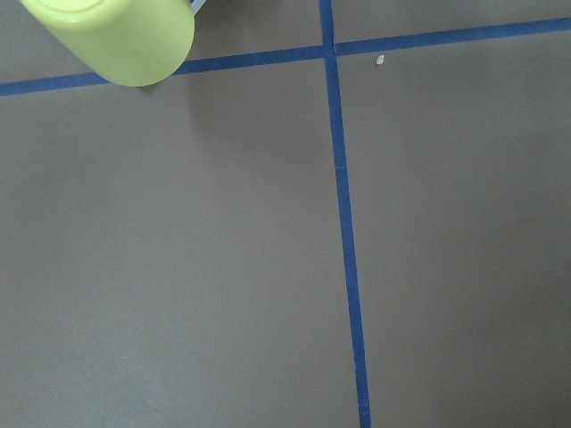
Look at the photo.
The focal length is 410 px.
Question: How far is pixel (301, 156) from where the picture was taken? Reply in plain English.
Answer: The depth is 0.338 meters.

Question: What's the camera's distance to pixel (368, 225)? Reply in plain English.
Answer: It's roughly 0.344 meters from the lens.

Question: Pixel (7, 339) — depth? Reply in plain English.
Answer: Approximately 0.357 meters.

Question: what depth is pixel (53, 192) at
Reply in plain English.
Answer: Roughly 0.342 meters.

